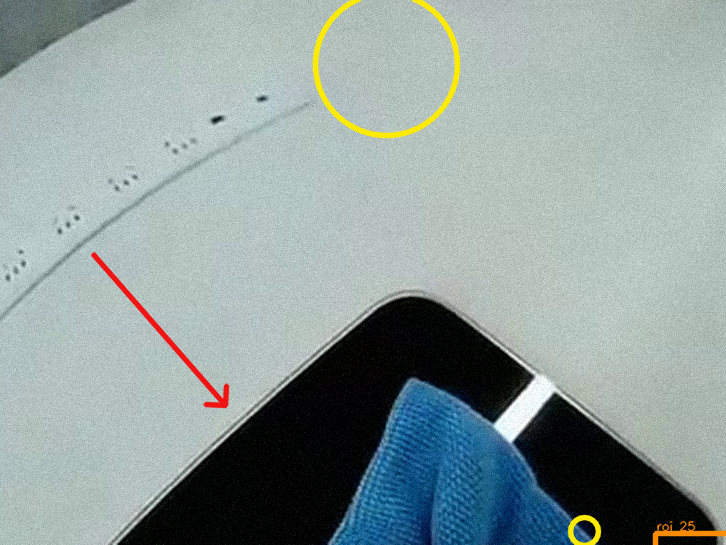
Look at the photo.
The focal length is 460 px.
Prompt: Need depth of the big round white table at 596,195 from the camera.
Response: 22.9cm

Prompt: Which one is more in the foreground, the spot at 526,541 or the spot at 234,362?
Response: the spot at 526,541

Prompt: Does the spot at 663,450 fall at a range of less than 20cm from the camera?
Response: yes

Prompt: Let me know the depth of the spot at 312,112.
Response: 28.9cm

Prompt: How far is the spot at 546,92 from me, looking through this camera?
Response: 30.5cm

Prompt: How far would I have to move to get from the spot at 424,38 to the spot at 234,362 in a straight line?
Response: 32.7cm

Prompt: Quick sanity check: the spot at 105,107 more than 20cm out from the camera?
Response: yes

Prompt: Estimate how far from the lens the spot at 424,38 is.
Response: 37.1cm

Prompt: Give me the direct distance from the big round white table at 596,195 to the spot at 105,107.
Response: 38.7cm

